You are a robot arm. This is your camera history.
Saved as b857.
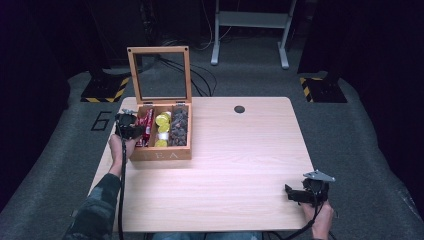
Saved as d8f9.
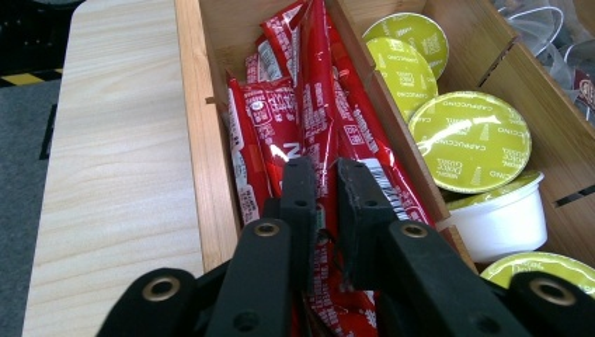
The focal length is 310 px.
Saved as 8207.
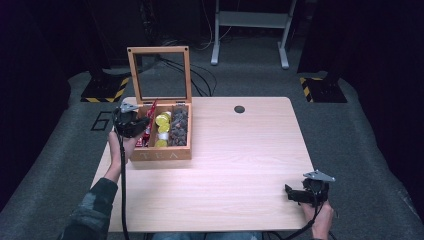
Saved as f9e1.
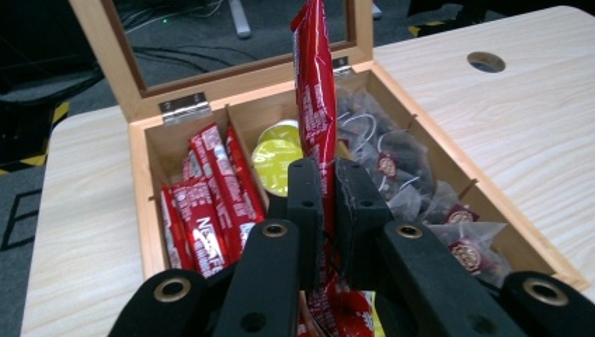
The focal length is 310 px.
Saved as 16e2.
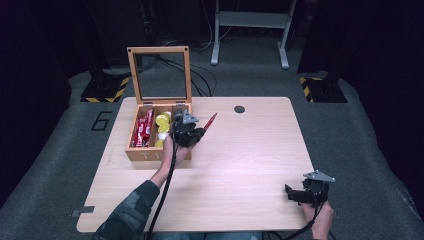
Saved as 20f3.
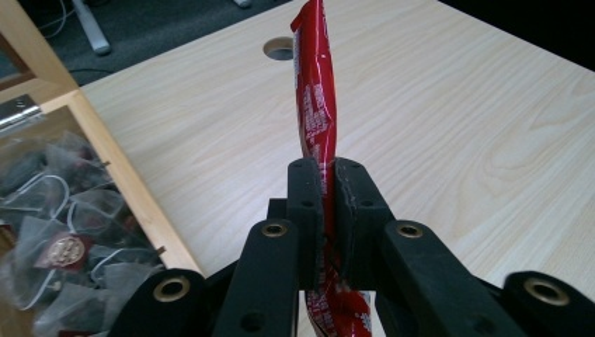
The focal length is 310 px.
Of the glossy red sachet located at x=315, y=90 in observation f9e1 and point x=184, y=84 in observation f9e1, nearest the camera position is the glossy red sachet located at x=315, y=90 in observation f9e1.
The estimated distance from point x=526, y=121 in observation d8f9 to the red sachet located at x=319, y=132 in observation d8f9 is 10.7 cm.
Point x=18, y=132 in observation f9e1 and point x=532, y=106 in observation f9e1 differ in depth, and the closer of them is point x=532, y=106 in observation f9e1.
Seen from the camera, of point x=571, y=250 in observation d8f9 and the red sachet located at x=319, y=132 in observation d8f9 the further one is point x=571, y=250 in observation d8f9.
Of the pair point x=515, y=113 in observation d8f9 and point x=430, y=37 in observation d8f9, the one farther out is point x=430, y=37 in observation d8f9.
